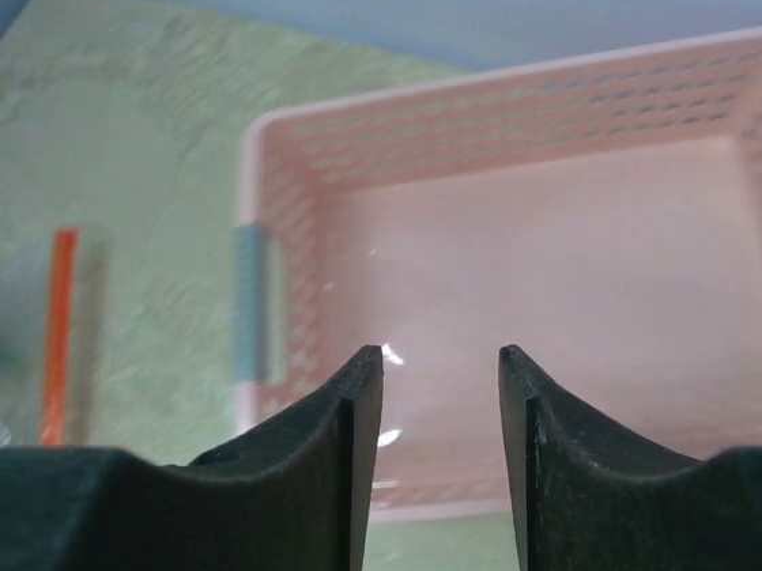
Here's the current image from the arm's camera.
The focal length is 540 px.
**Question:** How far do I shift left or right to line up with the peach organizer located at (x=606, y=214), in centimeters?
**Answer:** 10.1 to the right

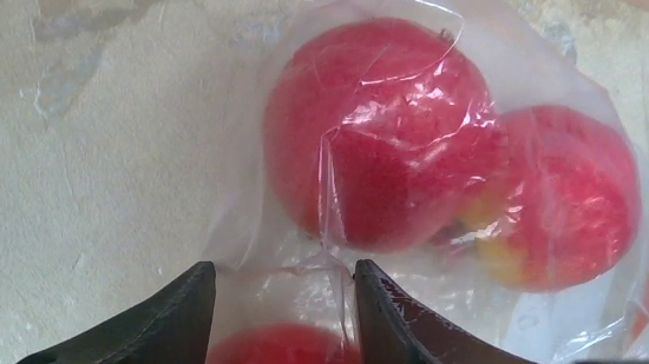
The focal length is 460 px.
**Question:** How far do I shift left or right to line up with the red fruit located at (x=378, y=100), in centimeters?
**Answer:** 2.9 to the right

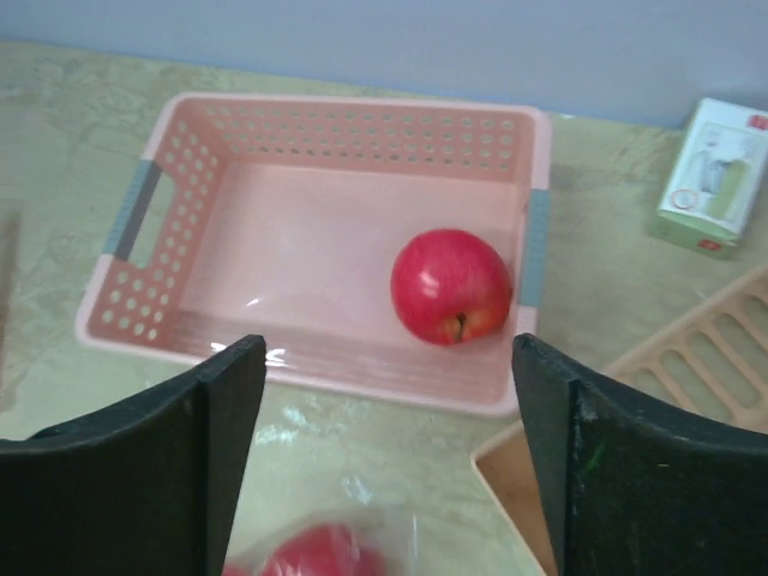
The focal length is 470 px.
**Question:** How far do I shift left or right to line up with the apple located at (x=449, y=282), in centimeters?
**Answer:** 3.7 to the right

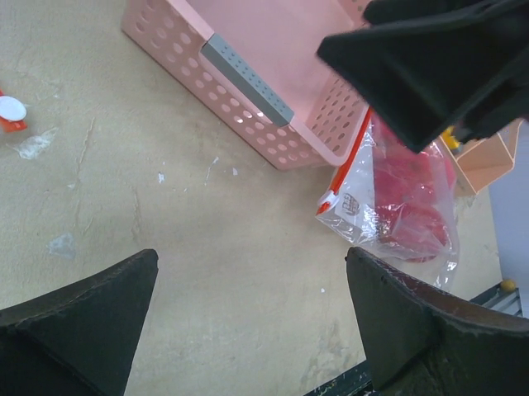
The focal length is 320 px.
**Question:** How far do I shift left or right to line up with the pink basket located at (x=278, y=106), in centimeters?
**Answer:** 1.6 to the right

